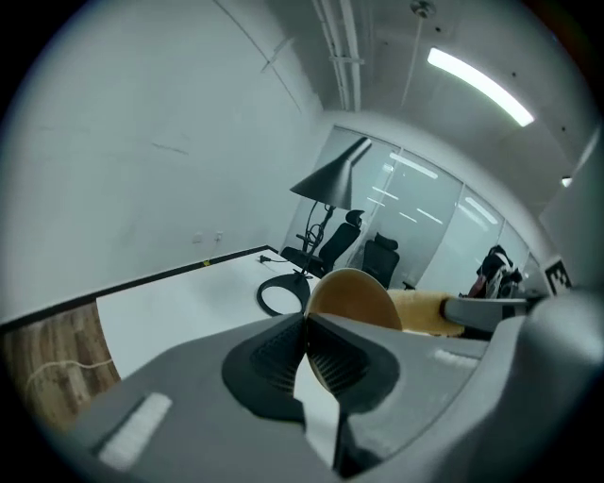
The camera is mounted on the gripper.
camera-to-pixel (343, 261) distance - 7 ft.
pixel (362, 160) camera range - 6 ft.
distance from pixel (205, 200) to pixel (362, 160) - 7 ft.
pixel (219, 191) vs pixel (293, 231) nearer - Pixel (219, 191).
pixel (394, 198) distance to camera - 6 ft.
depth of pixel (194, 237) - 4 ft.
